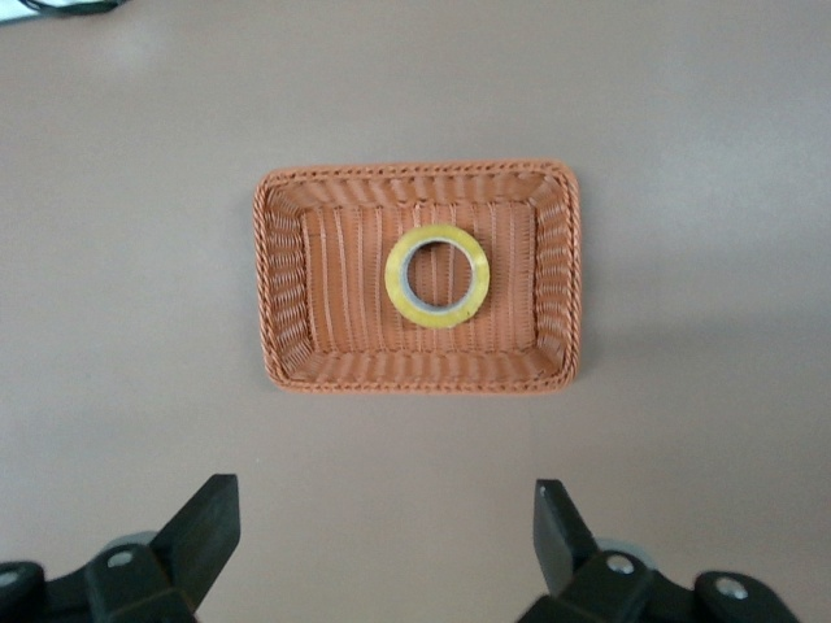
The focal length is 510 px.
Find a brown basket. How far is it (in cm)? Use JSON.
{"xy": [330, 223], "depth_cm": 59.8}
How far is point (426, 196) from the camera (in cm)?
57.2
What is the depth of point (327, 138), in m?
0.59
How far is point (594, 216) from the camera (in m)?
0.58
